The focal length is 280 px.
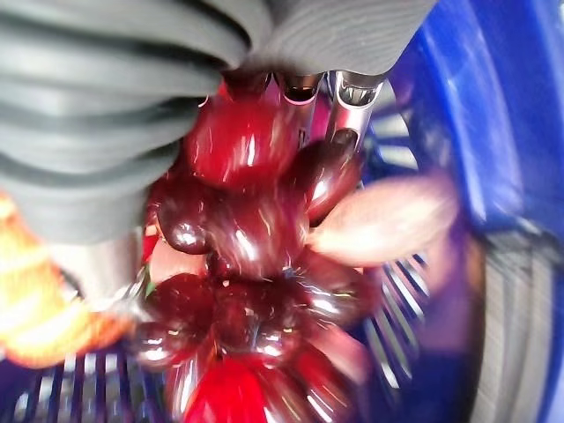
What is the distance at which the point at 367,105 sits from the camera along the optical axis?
93mm

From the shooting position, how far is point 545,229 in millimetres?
144

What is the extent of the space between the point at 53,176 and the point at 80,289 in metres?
0.041

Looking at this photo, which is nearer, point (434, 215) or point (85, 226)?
point (85, 226)

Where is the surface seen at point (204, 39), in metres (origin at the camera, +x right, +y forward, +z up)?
(-0.011, 0.049, 0.032)

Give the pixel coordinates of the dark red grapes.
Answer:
(246, 220)

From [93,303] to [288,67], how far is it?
0.287 ft

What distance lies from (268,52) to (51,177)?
5.3 centimetres

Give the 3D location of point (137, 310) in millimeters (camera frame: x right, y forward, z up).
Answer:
(-41, 88, -27)

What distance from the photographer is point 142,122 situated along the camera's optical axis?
0.172ft

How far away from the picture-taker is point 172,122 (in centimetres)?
5.8

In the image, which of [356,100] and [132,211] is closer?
[132,211]

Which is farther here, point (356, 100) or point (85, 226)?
point (356, 100)

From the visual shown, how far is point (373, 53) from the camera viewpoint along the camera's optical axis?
7.6 cm

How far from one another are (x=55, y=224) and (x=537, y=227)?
20.6cm

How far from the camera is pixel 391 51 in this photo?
0.250 feet

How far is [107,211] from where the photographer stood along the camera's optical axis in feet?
0.208

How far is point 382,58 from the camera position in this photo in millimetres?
79
